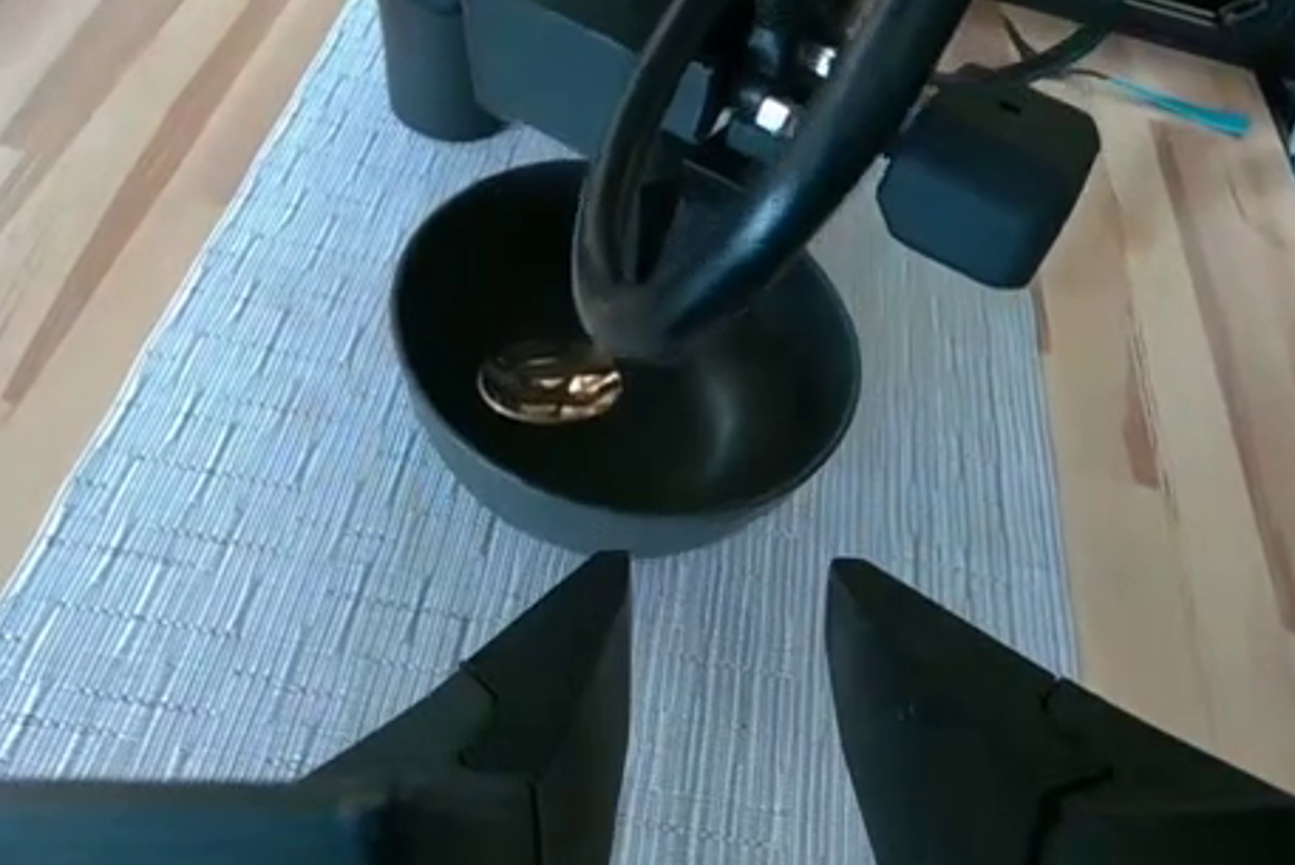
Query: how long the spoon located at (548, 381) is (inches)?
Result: I make the spoon located at (548, 381) about 2.2 inches.
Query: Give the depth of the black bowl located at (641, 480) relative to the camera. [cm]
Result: Roughly 34.3 centimeters from the viewpoint.
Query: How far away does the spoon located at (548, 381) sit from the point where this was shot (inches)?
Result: Approximately 13.9 inches.
